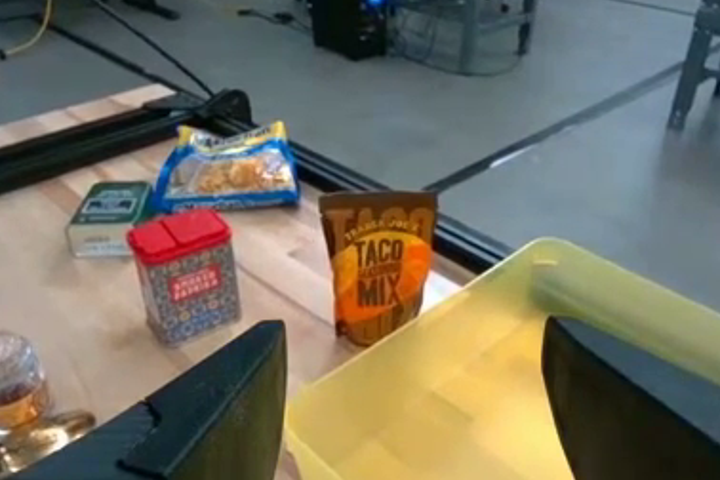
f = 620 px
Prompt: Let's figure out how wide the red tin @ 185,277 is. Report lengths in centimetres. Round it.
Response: About 7 centimetres.

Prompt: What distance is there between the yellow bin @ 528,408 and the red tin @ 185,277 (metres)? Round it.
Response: About 0.25 metres.

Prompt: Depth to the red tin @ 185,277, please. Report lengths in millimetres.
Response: About 430 millimetres.

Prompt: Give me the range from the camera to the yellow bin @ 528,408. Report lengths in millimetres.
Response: About 411 millimetres.

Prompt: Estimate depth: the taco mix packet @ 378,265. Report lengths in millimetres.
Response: About 425 millimetres.

